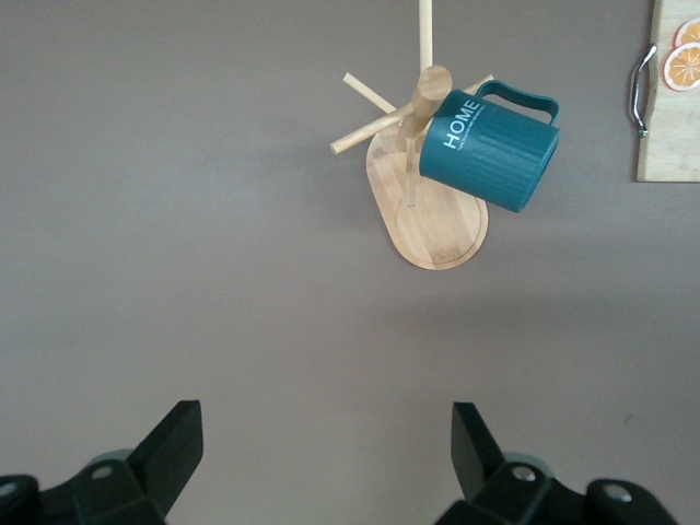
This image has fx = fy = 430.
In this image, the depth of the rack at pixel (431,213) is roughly 0.590 m.
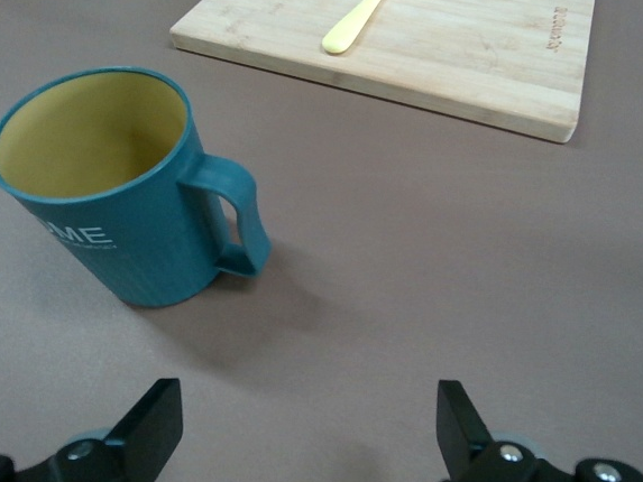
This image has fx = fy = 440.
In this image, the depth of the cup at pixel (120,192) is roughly 0.164 m.
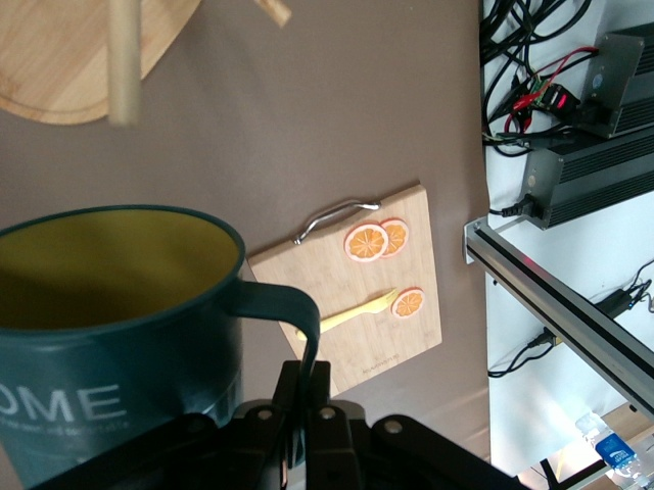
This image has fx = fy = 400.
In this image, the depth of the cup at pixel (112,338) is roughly 0.090 m.
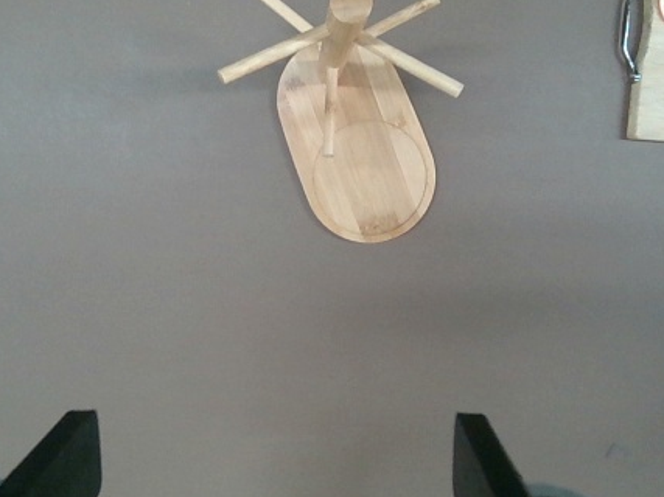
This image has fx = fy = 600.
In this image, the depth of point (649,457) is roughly 0.708 m.
